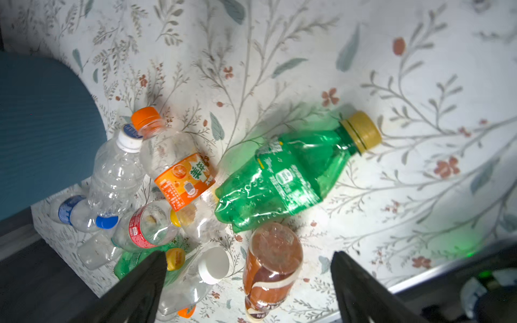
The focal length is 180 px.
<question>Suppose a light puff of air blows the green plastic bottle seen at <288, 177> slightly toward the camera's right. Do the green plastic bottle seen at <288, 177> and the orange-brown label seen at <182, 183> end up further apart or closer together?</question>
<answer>further apart</answer>
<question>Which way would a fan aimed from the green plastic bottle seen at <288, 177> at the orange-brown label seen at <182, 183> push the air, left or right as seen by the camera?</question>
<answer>left</answer>
